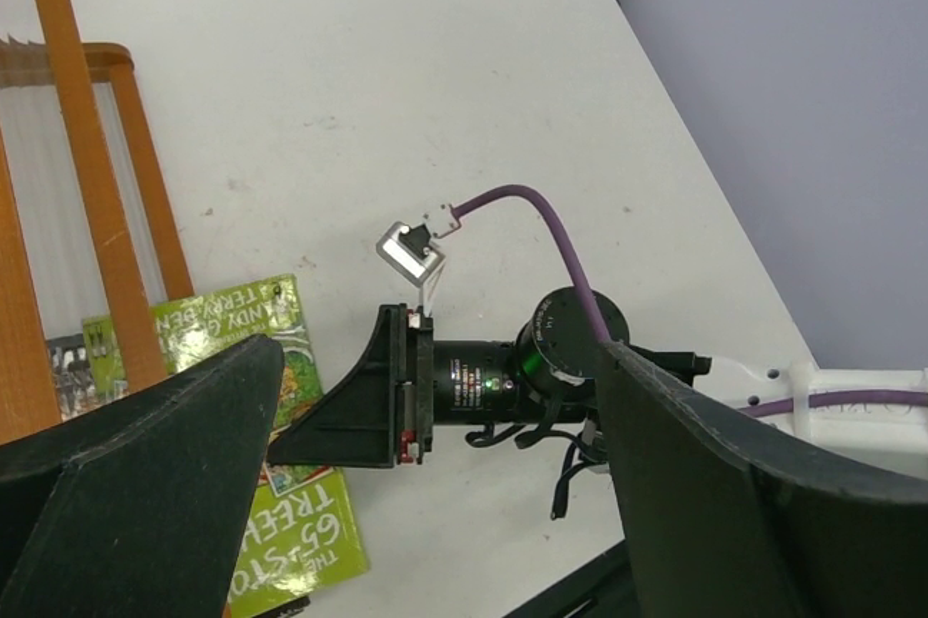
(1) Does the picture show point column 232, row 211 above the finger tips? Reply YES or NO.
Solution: YES
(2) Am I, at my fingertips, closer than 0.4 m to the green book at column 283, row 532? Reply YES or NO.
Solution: YES
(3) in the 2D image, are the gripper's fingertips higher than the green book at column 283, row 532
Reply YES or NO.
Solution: YES
